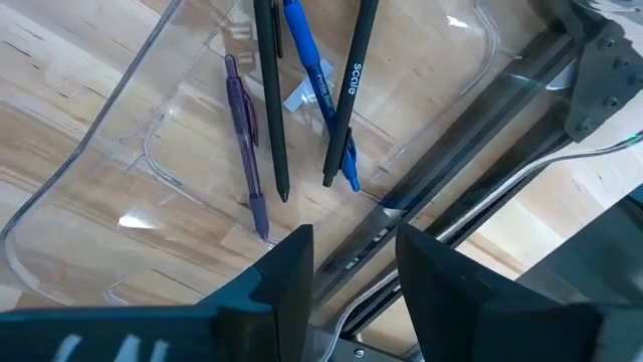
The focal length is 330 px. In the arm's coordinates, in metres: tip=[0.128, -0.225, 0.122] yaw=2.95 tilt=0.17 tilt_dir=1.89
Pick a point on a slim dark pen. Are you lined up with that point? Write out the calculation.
Slim dark pen: pixel (340, 135)
Where the gripper would land: (328, 117)
Offset right in the image ~ 0.007 m
Offset up in the image ~ -0.010 m
Image right, in the arm's axes = (cos(yaw), sin(yaw)) = (cos(2.95), sin(2.95)) = (-0.982, 0.190)
Image up, in the arm's axes = (-sin(yaw), cos(yaw)) = (-0.190, -0.982)
Move = offset right * image right + offset up * image up = 0.007 * (-0.982, 0.190) + (-0.010) * (-0.190, -0.982) = (-0.005, 0.011) m
Goal = tip + move = (0.128, -0.225) + (-0.005, 0.011) = (0.123, -0.214) m
Length of the move = sqrt((-0.005)**2 + 0.011**2) = 0.012 m
Lined up (within 0.02 m)? 0.012 < 0.02, so yes
